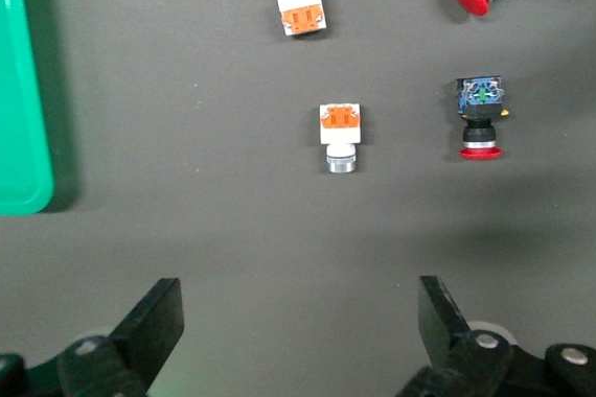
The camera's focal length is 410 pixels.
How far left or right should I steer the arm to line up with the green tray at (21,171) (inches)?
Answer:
12.1 inches to the left.
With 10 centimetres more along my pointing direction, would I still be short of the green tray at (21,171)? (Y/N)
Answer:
Y.
